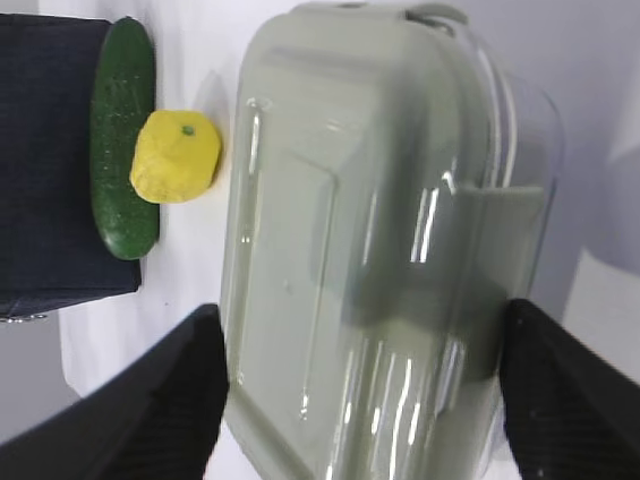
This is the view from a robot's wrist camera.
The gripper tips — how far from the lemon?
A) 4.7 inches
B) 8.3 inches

B) 8.3 inches

